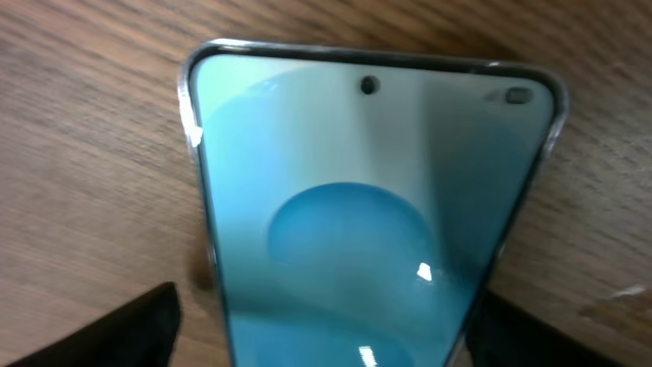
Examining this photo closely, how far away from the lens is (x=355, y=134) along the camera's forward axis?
2.66 inches

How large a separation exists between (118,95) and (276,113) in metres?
0.038

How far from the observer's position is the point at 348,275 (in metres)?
0.085

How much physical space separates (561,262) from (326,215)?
6.5cm

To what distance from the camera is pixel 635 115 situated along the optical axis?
0.067 m

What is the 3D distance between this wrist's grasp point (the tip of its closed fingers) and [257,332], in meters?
0.023

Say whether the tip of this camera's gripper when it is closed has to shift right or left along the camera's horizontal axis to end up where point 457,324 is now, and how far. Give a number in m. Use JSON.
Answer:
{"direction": "right", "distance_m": 0.038}

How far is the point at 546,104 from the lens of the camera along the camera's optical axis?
0.065 metres

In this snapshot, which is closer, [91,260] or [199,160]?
[199,160]

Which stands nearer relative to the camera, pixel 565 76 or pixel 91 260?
pixel 565 76

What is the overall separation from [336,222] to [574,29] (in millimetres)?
60

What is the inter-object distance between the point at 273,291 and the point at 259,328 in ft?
0.057

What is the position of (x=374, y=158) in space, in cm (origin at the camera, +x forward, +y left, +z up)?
(7.0, -1.0, 0.5)

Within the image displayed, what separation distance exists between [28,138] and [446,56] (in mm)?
100

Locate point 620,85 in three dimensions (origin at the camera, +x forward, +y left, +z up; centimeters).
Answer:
(6.5, -5.8, 2.0)

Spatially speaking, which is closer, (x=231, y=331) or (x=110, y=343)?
(x=110, y=343)

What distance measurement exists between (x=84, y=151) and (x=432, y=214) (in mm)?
86

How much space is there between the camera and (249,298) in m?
0.093

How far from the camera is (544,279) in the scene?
3.58 inches

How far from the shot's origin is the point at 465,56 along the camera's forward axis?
6.4cm

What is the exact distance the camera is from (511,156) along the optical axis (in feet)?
0.226

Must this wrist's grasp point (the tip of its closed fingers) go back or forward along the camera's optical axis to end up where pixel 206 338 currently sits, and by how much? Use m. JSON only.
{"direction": "forward", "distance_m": 0.022}

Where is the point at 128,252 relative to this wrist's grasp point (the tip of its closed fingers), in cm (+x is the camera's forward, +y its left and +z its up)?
(0.3, 5.8, 1.3)

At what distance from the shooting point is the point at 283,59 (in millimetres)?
64

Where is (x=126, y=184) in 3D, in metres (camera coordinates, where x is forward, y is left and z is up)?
(0.086, 0.052, 0.000)
